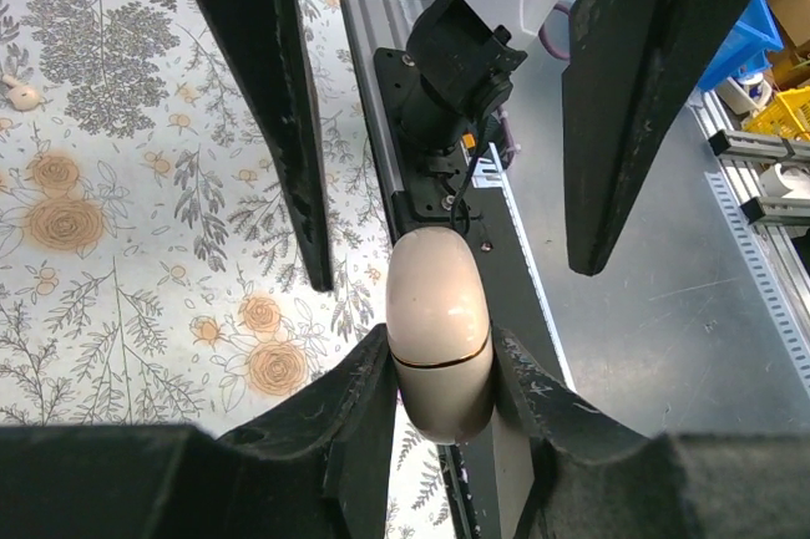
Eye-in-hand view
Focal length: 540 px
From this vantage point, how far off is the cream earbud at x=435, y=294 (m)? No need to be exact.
~0.11 m
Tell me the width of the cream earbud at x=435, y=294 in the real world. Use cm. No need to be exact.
~2 cm
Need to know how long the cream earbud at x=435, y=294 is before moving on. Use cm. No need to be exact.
~5 cm
